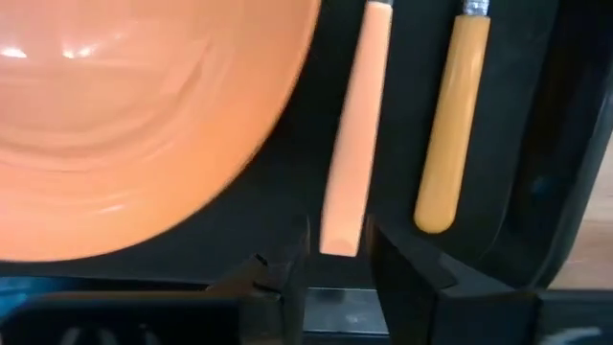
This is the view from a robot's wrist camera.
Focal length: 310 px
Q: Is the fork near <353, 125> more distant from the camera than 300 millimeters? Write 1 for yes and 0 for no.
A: 0
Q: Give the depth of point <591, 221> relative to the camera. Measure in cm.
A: Depth: 16.1 centimeters.
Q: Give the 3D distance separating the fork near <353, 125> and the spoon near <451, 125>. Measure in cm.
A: That's roughly 4.5 centimeters.
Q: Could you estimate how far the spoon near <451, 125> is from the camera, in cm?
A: About 13.6 centimeters.
